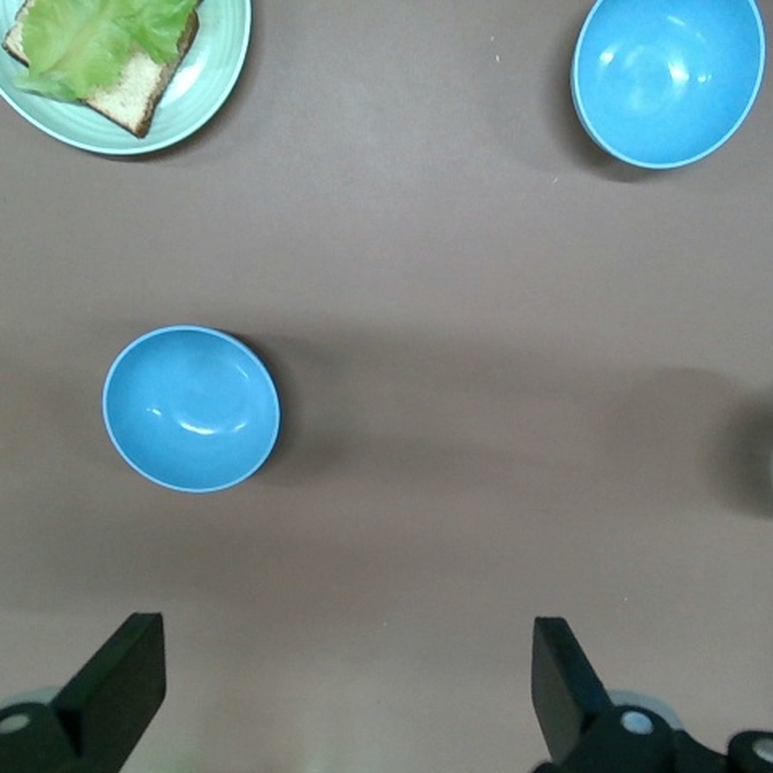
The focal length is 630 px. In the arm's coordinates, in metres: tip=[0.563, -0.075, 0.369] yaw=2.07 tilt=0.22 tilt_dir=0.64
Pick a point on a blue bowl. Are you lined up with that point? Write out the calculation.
Blue bowl: pixel (190, 403)
Spot straight below the gripper: (363, 332)
Error right in the image ≈ -0.147 m
Error up in the image ≈ -0.054 m
Image right, in the arm's axes = (cos(yaw), sin(yaw)) = (cos(2.07), sin(2.07)) = (-0.479, 0.878)
Image up, in the arm's axes = (-sin(yaw), cos(yaw)) = (-0.878, -0.479)
Move = error right × image right + error up × image up = -0.147 × (-0.479, 0.878) + (-0.054) × (-0.878, -0.479) = (0.118, -0.103) m
Goal = tip + move = (0.563, -0.075) + (0.118, -0.103) = (0.681, -0.178) m
Length of the move = √(0.118² + (-0.103)²) = 0.157 m
Lined up (within 0.02 m)? 0.157 ≥ 0.02, so no
